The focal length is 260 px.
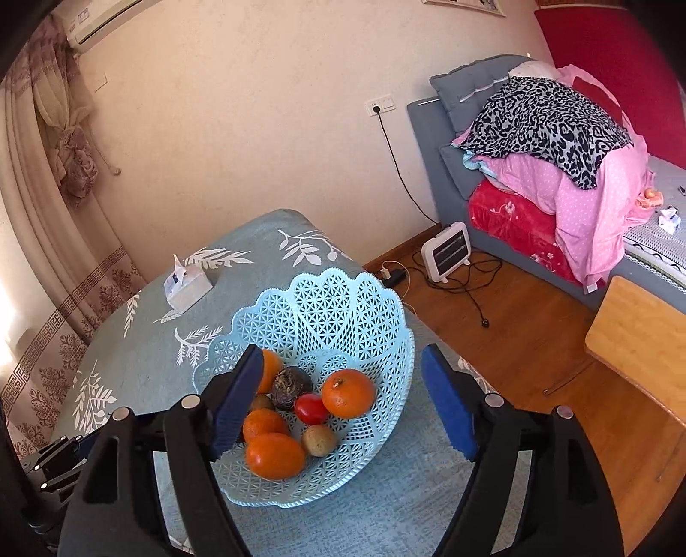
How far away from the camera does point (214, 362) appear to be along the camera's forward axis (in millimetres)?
242

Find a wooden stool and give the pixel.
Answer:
[643, 343]

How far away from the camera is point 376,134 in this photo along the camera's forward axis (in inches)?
49.48

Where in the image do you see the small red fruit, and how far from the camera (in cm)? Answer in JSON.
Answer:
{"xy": [311, 408], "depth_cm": 18.1}

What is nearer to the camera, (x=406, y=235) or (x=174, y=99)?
(x=174, y=99)

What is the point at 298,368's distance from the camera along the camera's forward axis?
0.731ft

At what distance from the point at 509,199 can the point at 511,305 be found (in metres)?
0.491

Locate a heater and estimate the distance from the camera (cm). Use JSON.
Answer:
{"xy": [446, 252], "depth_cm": 125.9}

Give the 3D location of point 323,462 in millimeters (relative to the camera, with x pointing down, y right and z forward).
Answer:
(129, -12, 156)

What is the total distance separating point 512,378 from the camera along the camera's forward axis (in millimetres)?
775

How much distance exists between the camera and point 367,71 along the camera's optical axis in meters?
1.080

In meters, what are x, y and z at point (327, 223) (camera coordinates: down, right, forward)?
(-0.302, -0.064, 1.374)

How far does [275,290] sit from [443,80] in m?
1.423

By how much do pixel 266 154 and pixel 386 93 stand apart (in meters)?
0.742

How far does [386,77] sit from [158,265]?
1574mm

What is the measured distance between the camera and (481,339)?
96.7 centimetres

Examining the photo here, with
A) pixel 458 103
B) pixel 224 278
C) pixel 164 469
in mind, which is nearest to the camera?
pixel 164 469

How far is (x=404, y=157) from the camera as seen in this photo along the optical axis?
136.6 centimetres

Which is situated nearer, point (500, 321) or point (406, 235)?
point (500, 321)

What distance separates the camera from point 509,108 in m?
0.903

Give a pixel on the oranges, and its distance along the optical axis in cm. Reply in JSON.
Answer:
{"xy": [348, 393], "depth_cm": 17.0}
